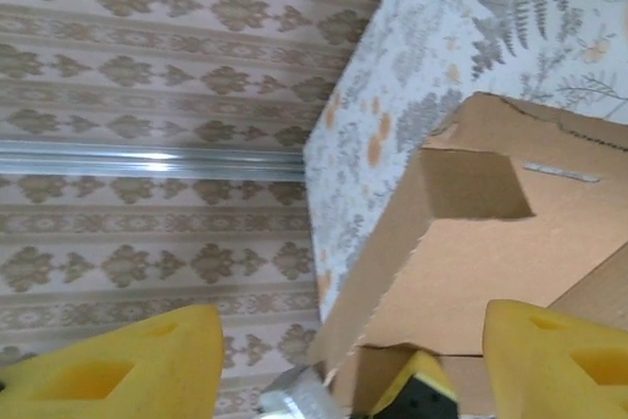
I need to move sideways to line up with the paper box at pixel [461, 242], and the move is six centimetres right.
Depth-wise, along the approach, the paper box at pixel [461, 242] lies in front of the fingers by twelve centimetres.
